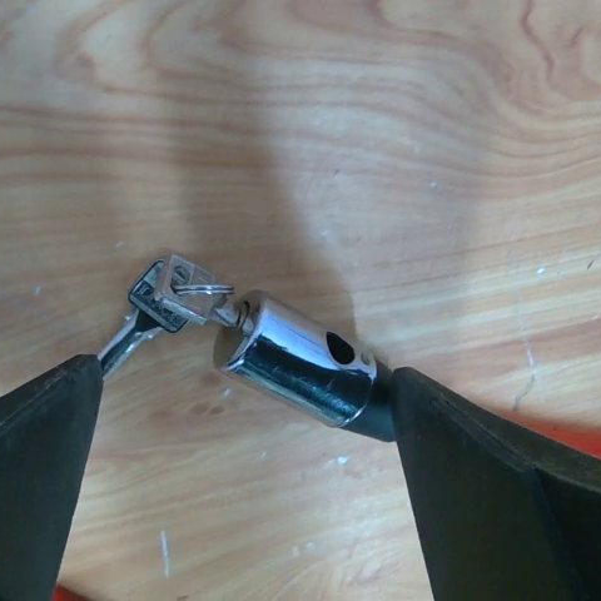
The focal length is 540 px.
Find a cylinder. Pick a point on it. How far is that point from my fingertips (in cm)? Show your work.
Where the fingertips would meet: pixel (243, 373), depth ≈ 14.9 cm
Cylinder: pixel (282, 353), depth ≈ 14.1 cm
Forward = object depth - fingertip depth = 14.1 - 14.9 = -0.8 cm
Right of the fingertips ≈ 1.0 cm
Down from the fingertips ≈ -0.6 cm
Straight-line distance = √(forward² + right² + down²) = √((-0.8)² + 1.0² + (-0.6)²) = 1.4 cm
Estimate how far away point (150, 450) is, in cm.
17.3
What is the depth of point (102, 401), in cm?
16.2
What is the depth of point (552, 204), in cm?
16.1
